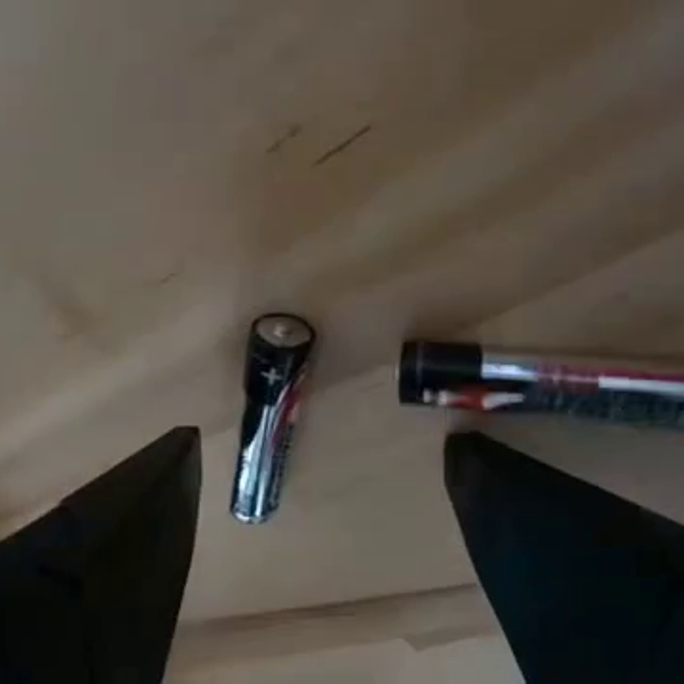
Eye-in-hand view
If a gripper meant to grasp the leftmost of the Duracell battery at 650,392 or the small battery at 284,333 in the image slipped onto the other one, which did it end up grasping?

the Duracell battery

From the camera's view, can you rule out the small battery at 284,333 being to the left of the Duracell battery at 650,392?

no

